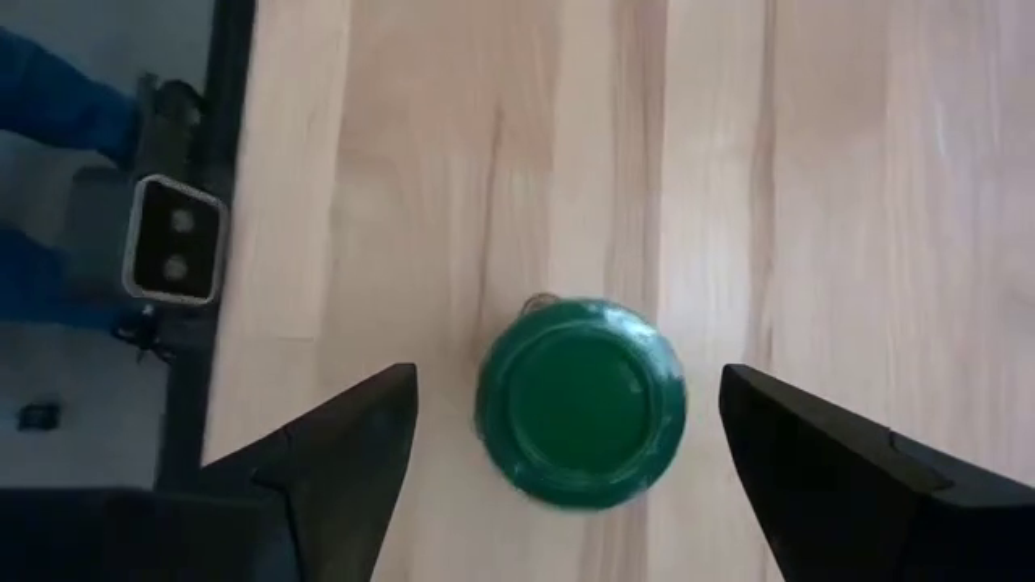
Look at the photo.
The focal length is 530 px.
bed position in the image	Not visible.
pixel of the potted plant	No potted plant in view.
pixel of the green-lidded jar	(581, 401)
